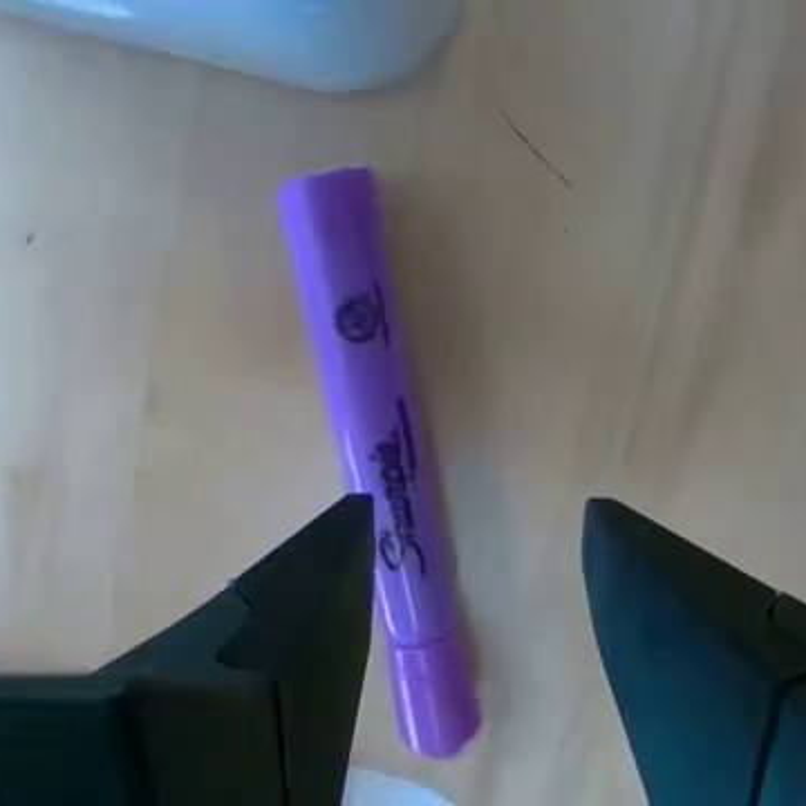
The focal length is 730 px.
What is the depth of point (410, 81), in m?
0.135
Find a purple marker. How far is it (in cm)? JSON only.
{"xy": [327, 200], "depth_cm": 12.6}
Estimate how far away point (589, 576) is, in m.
0.105
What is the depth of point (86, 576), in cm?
15.9
